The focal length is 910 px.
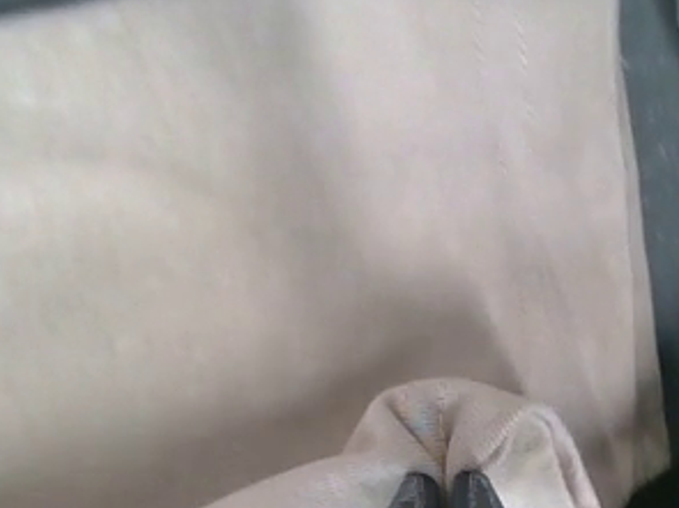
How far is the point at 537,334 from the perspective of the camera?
0.581ft

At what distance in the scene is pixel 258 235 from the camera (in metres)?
0.180

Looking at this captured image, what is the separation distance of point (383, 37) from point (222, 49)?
0.094 feet

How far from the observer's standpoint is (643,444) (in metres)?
0.183

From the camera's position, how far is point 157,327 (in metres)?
0.186

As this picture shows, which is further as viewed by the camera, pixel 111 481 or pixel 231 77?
pixel 111 481

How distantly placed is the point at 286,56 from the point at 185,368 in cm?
6.6

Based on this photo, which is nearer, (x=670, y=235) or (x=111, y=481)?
(x=670, y=235)

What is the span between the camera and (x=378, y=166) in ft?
0.567

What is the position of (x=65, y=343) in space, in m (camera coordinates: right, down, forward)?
(-0.054, 0.018, 0.189)

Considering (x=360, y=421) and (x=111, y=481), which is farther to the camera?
(x=111, y=481)

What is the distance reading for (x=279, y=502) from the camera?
0.172m

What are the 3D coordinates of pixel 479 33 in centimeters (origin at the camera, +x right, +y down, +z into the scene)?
(2.5, -3.8, 16.2)

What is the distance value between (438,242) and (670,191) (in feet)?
0.153

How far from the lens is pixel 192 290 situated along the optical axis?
18.4 centimetres

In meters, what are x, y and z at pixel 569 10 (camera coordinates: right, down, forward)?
(0.040, -0.043, 0.160)

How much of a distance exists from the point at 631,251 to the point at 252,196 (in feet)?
0.243

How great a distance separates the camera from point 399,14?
0.542 ft

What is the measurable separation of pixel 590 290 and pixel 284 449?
7.3 centimetres

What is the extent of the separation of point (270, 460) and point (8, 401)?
0.054 meters

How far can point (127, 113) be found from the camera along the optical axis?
17.4 centimetres
